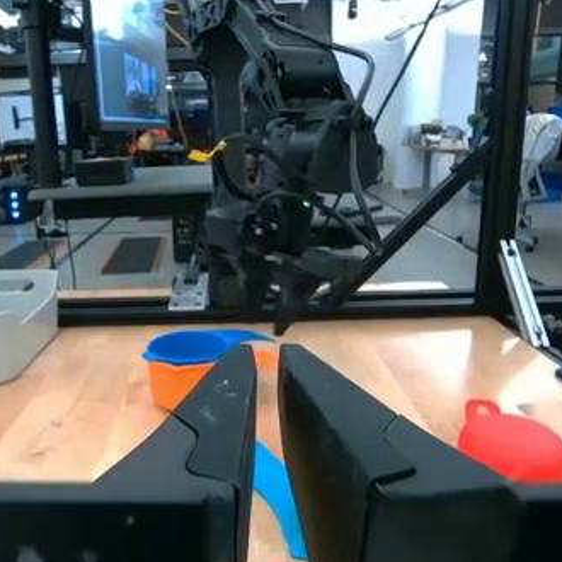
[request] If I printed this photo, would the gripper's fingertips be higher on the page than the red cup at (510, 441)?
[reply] Yes.
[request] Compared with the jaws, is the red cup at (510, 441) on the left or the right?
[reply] Right.
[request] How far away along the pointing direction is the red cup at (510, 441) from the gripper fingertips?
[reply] About 22.0 centimetres.
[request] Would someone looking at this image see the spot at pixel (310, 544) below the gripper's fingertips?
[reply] Yes.
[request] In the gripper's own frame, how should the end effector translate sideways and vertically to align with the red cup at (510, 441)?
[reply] 19.0 centimetres to the right, 17.6 centimetres down.
